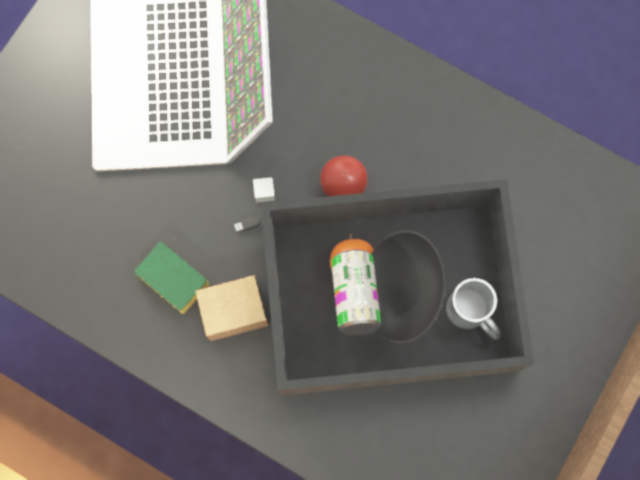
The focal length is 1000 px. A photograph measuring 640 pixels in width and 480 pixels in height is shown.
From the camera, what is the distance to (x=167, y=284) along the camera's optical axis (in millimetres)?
1668

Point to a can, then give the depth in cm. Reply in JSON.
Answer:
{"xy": [355, 292], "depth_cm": 154.0}

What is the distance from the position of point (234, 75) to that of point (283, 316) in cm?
41.9

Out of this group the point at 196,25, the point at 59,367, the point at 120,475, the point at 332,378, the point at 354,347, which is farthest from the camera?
the point at 59,367

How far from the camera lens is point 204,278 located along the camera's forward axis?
65.75 inches

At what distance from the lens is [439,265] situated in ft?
5.073

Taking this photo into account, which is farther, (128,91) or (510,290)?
(128,91)

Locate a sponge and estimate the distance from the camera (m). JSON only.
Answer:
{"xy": [171, 277], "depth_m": 1.671}

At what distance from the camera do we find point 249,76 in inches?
64.37

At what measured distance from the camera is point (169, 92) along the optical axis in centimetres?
176.8

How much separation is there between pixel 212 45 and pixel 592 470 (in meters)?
0.960

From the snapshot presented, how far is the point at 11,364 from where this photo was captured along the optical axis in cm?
250.3

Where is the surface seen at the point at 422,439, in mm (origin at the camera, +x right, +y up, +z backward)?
(169, -328, -1647)

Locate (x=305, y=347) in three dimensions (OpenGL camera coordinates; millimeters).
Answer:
(-24, -180, -1678)

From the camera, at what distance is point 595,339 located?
1.682m

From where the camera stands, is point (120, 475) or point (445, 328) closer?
point (445, 328)

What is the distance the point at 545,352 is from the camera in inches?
66.03

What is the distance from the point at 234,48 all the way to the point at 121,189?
1.027ft

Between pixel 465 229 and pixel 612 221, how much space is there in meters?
0.255
